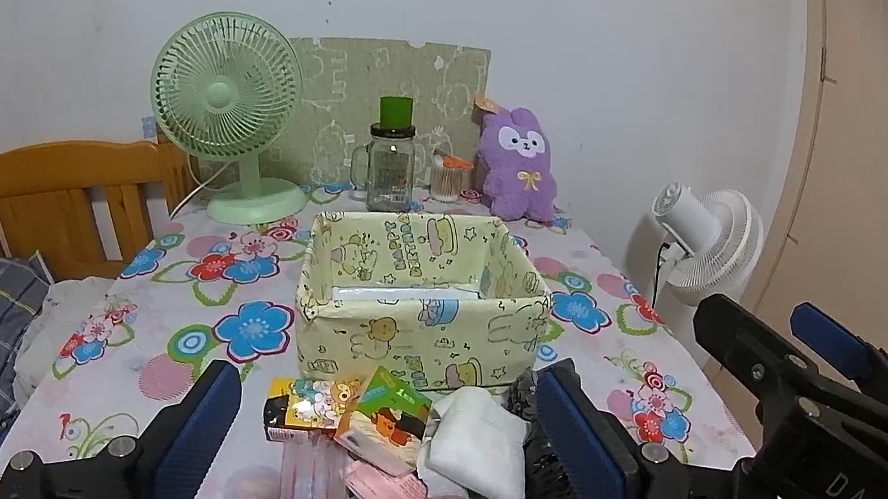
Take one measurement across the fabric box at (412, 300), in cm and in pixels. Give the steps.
Actual span: about 19.0 cm
Edges: (296, 295), (550, 308)
Span in the image = sqrt((550 - 296)^2 + (308 - 295)^2) = 254 px
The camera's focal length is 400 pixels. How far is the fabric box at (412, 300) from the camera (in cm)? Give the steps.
Depth = focal length * actual span / span in the image = 400 * 19.0 / 254 = 29.9 cm
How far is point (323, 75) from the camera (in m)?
0.669
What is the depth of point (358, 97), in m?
0.694
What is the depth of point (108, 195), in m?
0.710
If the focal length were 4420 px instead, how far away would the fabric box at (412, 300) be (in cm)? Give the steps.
Depth = focal length * actual span / span in the image = 4420 * 19.0 / 254 = 330.6 cm
